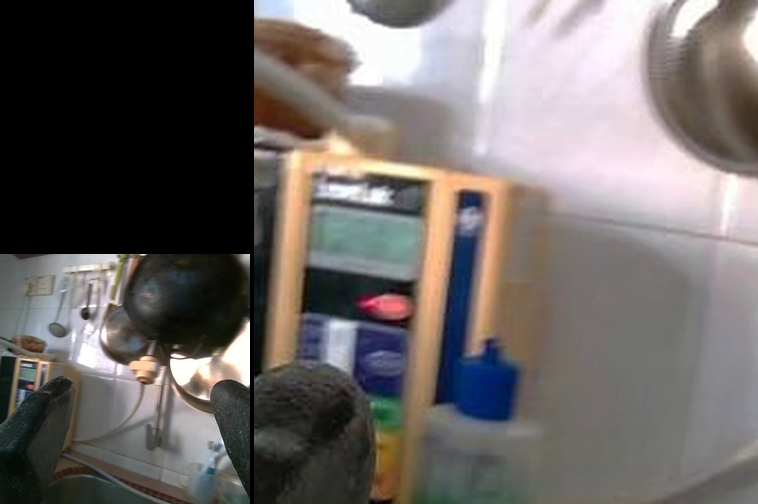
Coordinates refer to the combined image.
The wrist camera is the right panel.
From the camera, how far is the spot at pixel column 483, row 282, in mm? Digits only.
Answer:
492
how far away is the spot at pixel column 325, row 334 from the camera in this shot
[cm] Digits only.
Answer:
51.0
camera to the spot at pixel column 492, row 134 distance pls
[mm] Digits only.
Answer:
670
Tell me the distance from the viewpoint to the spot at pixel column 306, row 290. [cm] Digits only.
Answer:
51.3
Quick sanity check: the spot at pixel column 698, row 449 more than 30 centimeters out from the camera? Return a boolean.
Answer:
True
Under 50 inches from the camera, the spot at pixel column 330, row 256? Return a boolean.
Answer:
True
